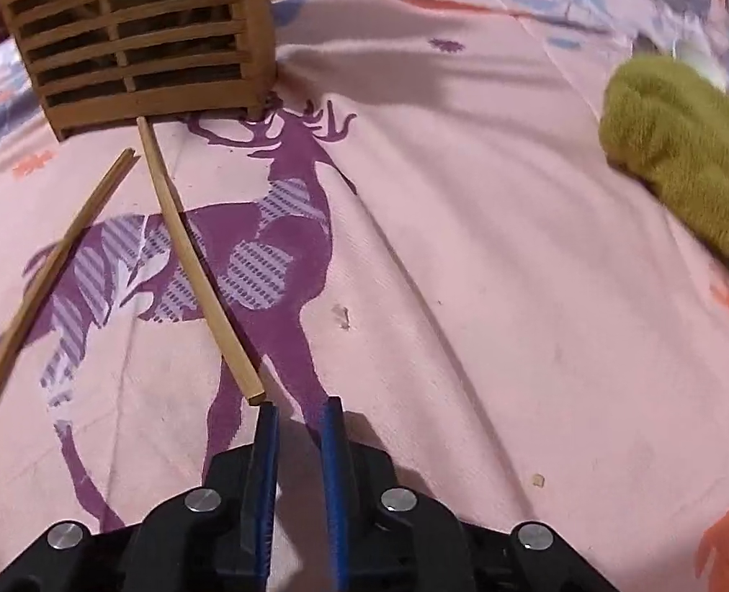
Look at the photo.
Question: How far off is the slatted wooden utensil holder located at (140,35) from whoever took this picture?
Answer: Its depth is about 17.5 centimetres.

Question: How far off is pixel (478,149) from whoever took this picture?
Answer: Its depth is about 19.4 centimetres.

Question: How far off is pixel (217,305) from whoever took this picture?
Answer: Its depth is about 14.2 centimetres.

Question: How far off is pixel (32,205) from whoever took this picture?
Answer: Its depth is about 17.9 centimetres.

